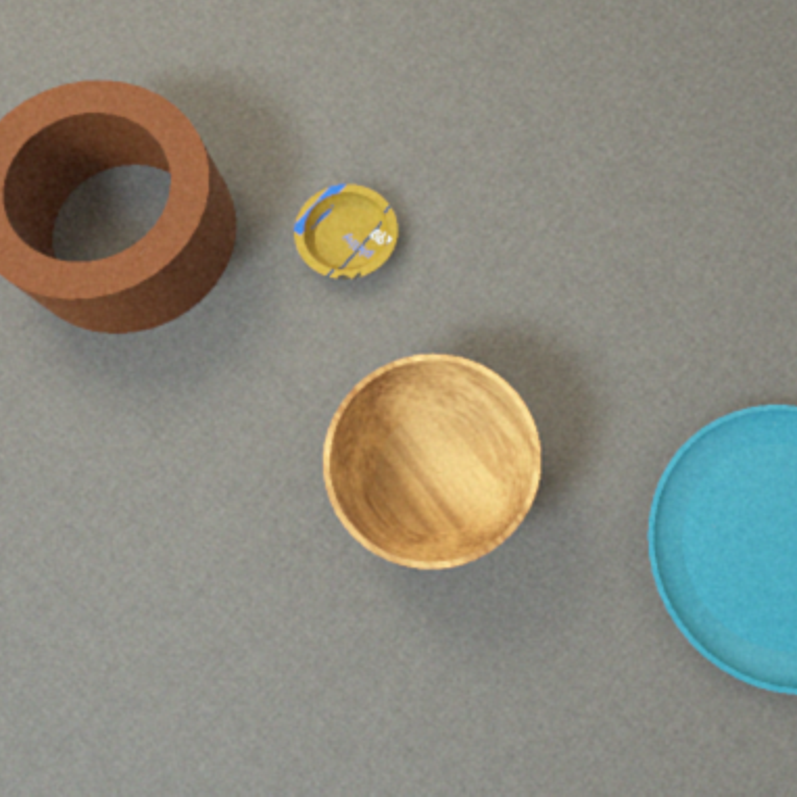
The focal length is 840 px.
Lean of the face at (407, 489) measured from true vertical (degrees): 90
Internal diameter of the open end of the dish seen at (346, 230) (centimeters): 4.3
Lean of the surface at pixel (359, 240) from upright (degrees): 90
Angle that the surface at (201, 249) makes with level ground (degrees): 90
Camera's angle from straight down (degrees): 15
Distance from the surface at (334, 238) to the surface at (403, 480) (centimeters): 13.1
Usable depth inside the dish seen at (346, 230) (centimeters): 0.7
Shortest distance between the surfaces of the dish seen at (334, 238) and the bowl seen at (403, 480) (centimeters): 6.3
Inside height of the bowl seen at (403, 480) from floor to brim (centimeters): 3.8
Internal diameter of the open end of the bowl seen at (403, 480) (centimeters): 8.8
